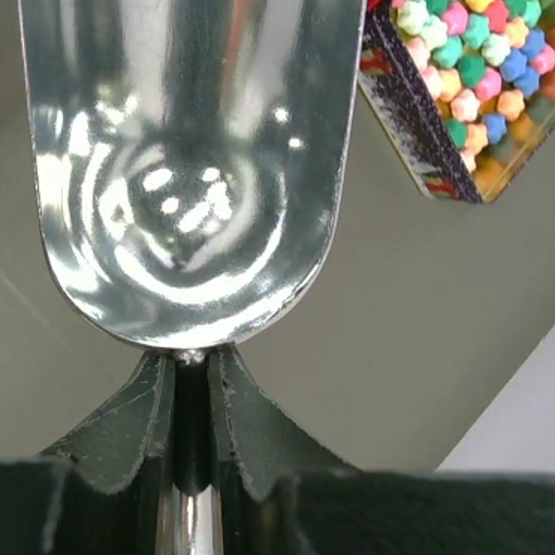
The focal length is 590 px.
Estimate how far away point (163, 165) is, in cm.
12.7
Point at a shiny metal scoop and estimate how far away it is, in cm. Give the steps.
Pixel: (193, 30)
Edge pixels: (32, 127), (349, 127)
Size in the image = 349 - 32 = 317 px
Physical size ≈ 6.7 cm
Depth = focal length · physical size / size in the image = 590 · 6.7 / 317 = 12.5 cm
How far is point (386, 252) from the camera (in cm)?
44.9
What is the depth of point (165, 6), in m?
0.12
